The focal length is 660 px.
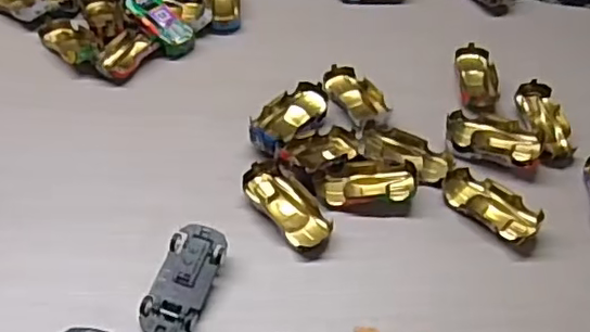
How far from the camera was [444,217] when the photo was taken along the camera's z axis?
416 mm

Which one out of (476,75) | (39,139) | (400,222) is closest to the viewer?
(400,222)

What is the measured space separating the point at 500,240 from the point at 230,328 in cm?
17.1

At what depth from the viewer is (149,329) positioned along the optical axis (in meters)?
0.354

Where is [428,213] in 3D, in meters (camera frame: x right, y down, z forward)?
(0.084, 0.030, 0.419)

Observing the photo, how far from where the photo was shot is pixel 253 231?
404 mm

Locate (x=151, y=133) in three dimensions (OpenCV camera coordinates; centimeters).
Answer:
(-9.8, -2.2, 45.6)

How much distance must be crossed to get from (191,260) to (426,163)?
0.171 meters

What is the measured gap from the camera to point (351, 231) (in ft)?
1.337

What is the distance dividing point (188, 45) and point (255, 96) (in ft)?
0.247

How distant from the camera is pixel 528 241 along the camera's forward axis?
16.04 inches

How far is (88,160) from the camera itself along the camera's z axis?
441 mm

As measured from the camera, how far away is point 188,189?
421mm

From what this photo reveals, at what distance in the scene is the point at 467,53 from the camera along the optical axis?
0.520m

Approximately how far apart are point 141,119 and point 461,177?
0.223 metres

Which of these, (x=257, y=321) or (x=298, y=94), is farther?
(x=298, y=94)

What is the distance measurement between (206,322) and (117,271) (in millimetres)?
61

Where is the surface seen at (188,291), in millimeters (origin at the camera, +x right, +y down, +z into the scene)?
(-58, 67, 362)

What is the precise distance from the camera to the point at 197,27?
1.700 feet

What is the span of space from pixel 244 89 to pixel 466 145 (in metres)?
0.162

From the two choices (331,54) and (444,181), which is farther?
(331,54)

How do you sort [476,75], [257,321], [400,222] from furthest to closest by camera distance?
[476,75] > [400,222] > [257,321]
